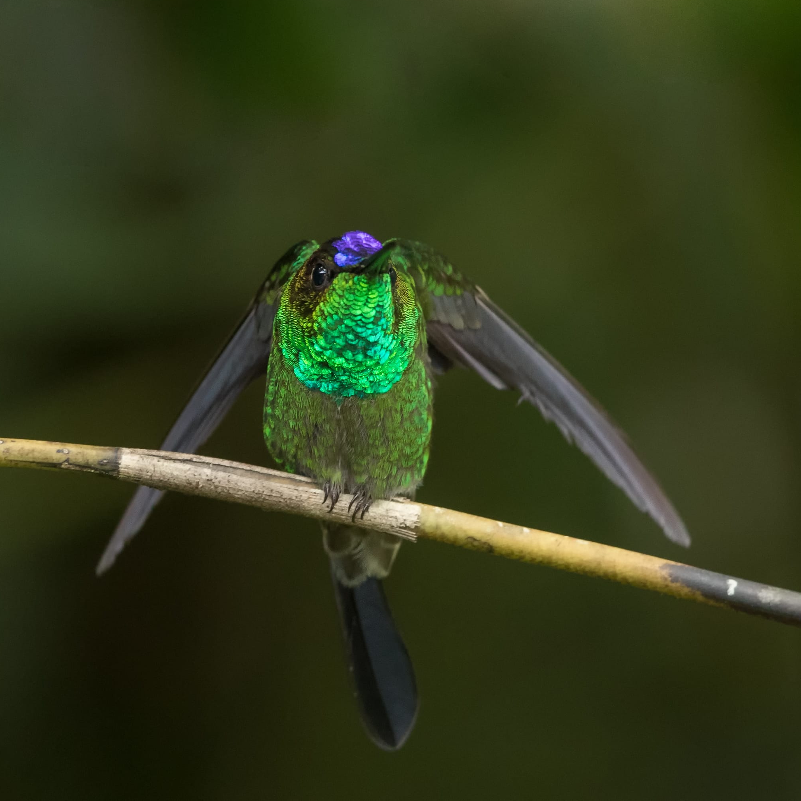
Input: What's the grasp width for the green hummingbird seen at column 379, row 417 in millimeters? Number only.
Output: 91
